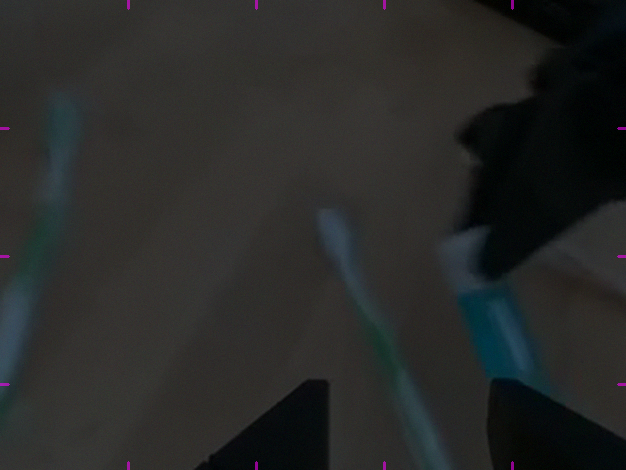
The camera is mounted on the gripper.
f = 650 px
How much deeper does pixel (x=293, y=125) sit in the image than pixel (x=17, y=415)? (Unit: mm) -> 146 millimeters
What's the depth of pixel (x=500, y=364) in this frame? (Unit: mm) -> 247 millimeters
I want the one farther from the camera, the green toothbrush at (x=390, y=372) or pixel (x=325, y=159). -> Pixel (x=325, y=159)
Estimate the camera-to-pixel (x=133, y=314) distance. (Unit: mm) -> 312 millimeters
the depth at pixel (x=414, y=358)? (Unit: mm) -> 335 millimeters
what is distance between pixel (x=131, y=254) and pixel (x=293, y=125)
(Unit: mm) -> 141 millimeters
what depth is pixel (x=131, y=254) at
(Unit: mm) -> 332 millimeters
